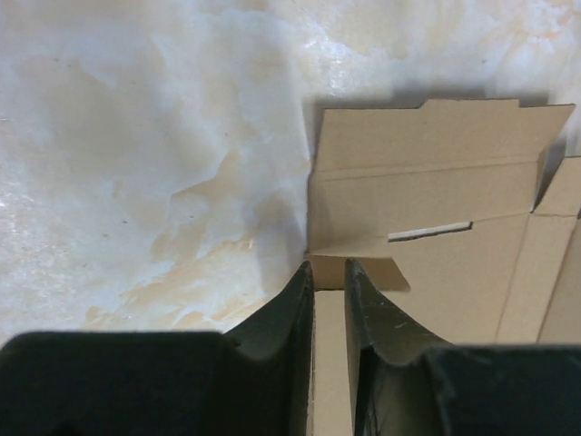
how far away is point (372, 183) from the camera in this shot ~169mm
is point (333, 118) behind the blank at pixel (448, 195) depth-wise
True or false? false
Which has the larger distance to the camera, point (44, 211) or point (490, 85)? point (490, 85)
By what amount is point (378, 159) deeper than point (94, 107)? ~32mm
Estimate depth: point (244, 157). ~151mm
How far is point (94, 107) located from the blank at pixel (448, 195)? ~151mm
